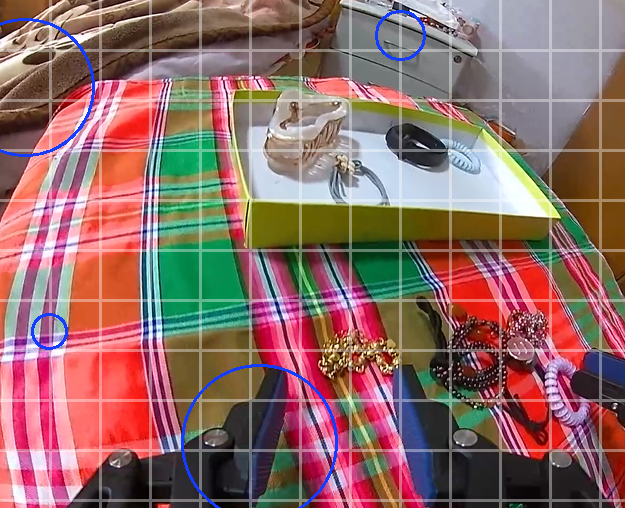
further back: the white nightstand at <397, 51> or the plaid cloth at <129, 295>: white nightstand
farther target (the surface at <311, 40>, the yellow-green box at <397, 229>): surface at <311, 40>
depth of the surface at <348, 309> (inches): 6.7
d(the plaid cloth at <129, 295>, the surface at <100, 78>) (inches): 15.7
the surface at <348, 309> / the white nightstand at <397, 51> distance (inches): 35.2
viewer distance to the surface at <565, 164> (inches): 41.7
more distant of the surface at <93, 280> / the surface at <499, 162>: surface at <499, 162>
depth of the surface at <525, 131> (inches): 45.7
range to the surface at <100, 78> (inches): 13.6
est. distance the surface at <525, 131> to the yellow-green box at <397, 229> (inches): 55.4
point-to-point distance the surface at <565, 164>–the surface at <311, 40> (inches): 44.0
